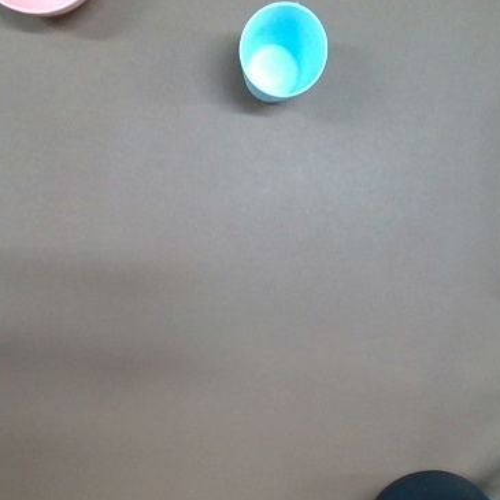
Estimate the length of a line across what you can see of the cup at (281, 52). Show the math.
True size ≈ 8.3 cm
Edges: (240, 52), (326, 52)
Size in pixels = 326 − 240 = 86 px
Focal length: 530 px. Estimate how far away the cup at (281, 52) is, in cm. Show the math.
Depth = focal length × true size / size in pixels = 530 × 8.3 / 86 = 51.2 cm
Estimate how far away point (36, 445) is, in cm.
62.4
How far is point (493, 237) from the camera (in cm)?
57.2
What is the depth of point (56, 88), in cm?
53.7
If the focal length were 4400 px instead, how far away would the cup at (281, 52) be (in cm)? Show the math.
Depth = focal length × true size / size in pixels = 4400 × 8.3 / 86 = 424.7 cm
